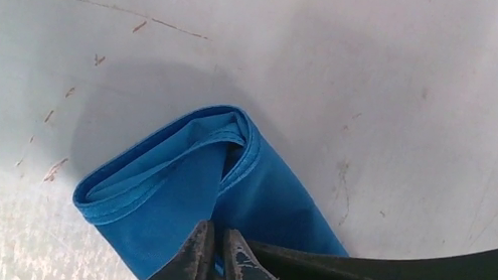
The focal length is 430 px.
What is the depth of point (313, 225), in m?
0.22
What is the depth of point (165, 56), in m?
0.17
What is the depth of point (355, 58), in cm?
21.8
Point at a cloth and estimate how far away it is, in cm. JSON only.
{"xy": [204, 171], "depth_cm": 17.8}
